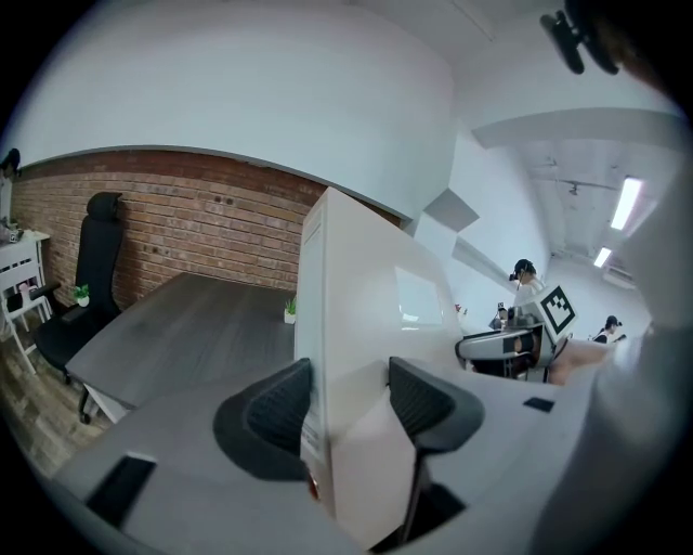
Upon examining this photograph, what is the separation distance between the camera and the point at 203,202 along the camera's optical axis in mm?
672

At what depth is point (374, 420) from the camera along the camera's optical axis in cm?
8.2

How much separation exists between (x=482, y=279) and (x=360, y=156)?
6.361 feet

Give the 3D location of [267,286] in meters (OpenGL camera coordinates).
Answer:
(-0.487, -0.052, -0.943)

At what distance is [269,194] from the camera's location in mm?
791

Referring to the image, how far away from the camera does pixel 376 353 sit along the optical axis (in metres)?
0.10

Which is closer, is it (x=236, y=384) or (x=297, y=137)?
(x=236, y=384)

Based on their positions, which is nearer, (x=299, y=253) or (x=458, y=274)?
(x=299, y=253)

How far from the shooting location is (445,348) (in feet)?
0.47

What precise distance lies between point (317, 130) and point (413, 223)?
76.5cm

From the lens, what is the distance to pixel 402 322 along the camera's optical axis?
11.9 cm

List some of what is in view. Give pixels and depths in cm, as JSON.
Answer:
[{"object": "folder", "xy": [368, 304], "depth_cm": 10.9}]

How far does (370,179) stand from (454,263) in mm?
1140

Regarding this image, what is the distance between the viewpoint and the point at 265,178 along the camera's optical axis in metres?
0.76

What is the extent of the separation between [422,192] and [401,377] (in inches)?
44.40

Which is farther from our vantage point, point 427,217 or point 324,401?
point 427,217

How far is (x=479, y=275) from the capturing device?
161.1 centimetres

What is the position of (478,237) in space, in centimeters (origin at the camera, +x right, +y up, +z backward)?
(115.3, 35.7, -119.7)
